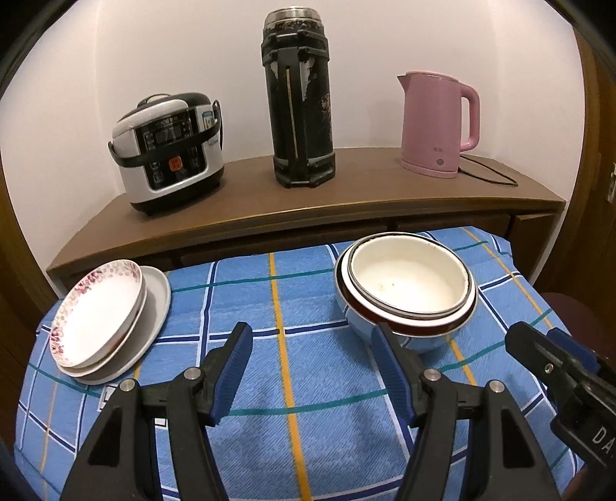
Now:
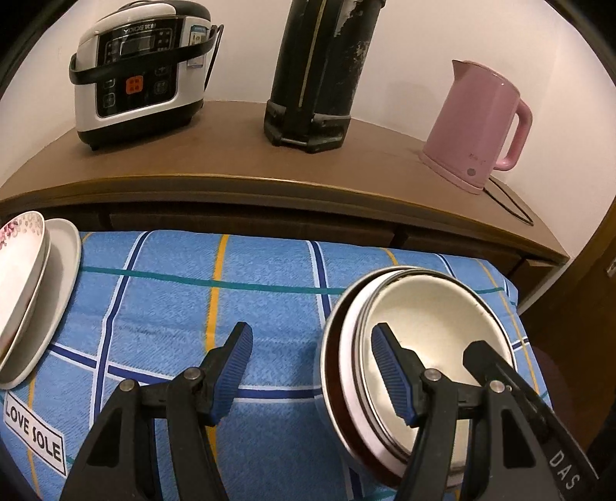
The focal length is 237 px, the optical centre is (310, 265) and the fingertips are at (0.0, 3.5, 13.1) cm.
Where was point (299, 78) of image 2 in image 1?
[290, 138]
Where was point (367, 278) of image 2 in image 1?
[351, 247]
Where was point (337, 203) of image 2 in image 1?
[339, 215]
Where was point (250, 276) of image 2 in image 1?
[293, 269]
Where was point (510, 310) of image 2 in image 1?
[496, 255]
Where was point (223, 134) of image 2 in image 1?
[248, 187]
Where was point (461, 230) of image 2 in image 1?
[444, 208]
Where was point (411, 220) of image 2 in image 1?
[397, 212]
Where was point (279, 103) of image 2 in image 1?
[282, 157]
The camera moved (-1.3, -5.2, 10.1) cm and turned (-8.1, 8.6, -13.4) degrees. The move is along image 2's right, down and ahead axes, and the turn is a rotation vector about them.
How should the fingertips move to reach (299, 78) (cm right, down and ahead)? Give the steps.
Same point in image 1: (290, 138)
Lens distortion: too large to triangulate
Depth ~ 18.6 cm
Right of the camera ~ -1.1 cm
Down from the camera ~ -19.1 cm
From the fingertips = (right, down, depth) - fingertips = (-1.1, -19.1, 18.6) - (0.0, 3.5, 13.1) = (-1.1, -22.6, 5.5) cm
Would closing now pinch that exact spot? no
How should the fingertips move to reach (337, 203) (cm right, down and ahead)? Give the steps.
Same point in image 1: (339, 215)
Lens distortion: small
Corrected for the turn = (339, 215) rotated by (8.1, -8.6, 13.4) degrees = (319, 184)
Disparity in y = 184 - 203 = -19 px
Pixels from centre = 184 - 265 = -81 px
Depth = (focal length * move down - pixels from centre * move ahead) / disparity = (237 * (-5.2) - (-81) * 10.1) / (-19) = (-1232.4 - (-818.1)) / (-19) = -414.3 / (-19) = 21.8 cm
Right of the camera = (x - centre x) * depth / focal length = (337 - 310) * 21.8 / 237 = 2.5 cm
Down from the camera = (y - centre y) * depth / focal length = (203 - 265) * 21.8 / 237 = -5.7 cm
From the fingertips = (right, down, depth) - fingertips = (2.5, -5.7, 21.8) - (0.0, 3.5, 13.1) = (2.5, -9.2, 8.7) cm
Would closing now pinch that exact spot? no
